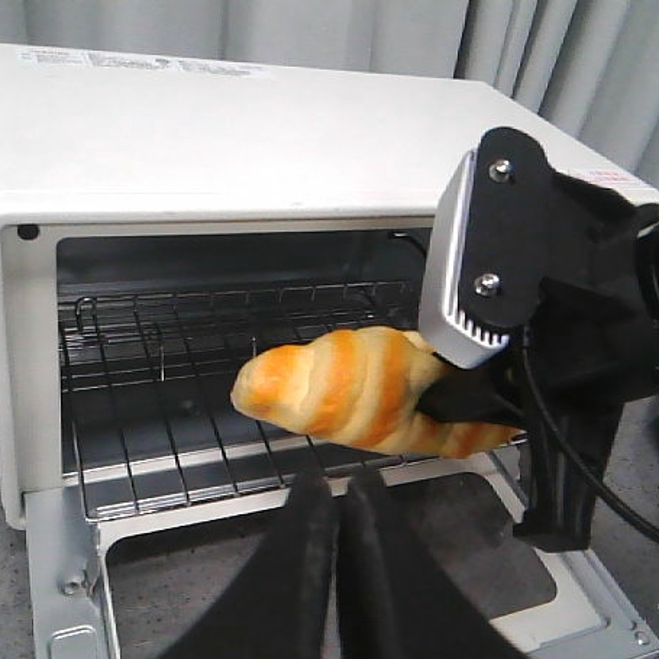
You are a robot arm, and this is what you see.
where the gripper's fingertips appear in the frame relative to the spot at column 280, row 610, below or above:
Above.
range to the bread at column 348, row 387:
31.1 centimeters.
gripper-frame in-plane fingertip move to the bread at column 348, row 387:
Right by 0.6 centimeters and down by 6.5 centimeters.
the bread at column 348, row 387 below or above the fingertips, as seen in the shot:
Above.
